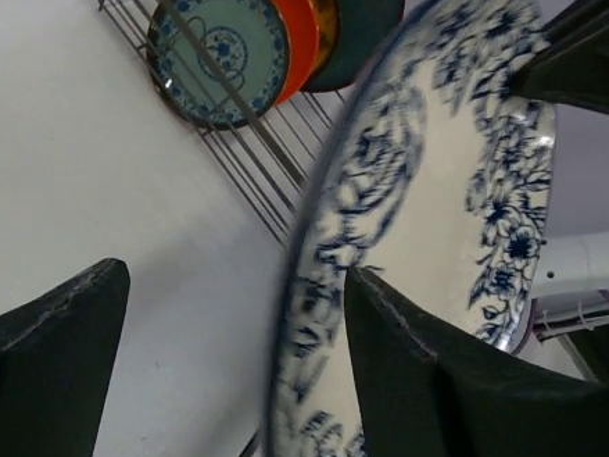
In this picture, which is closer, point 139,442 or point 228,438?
point 139,442

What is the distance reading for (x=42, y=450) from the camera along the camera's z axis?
9.2 centimetres

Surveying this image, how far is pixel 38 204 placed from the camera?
0.423 m

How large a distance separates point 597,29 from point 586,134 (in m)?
0.616

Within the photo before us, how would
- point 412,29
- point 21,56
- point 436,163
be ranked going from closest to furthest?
point 412,29 → point 436,163 → point 21,56

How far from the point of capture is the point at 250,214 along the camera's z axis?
22.92 inches

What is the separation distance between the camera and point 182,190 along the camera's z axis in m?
0.530

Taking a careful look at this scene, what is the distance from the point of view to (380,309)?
0.109 m

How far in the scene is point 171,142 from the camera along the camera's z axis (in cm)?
54.2

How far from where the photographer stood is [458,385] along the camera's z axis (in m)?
0.071

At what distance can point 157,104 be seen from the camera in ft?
1.790

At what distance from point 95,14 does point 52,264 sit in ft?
0.896

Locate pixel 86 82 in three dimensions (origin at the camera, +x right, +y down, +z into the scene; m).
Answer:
(-0.206, -0.138, 0.496)

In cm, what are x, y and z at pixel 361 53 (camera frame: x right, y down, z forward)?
(6.1, -19.1, 59.7)

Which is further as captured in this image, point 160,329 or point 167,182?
point 167,182

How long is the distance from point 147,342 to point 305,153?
1.074 feet

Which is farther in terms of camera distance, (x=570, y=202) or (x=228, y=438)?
(x=570, y=202)

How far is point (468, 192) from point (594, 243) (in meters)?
0.391

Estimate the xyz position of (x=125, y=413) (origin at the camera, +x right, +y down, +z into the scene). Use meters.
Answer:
(-0.140, 0.144, 0.416)

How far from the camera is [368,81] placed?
0.156 metres

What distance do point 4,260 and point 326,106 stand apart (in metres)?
0.482

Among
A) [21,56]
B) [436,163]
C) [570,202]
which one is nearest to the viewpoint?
[436,163]

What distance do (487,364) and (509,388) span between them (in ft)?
0.047
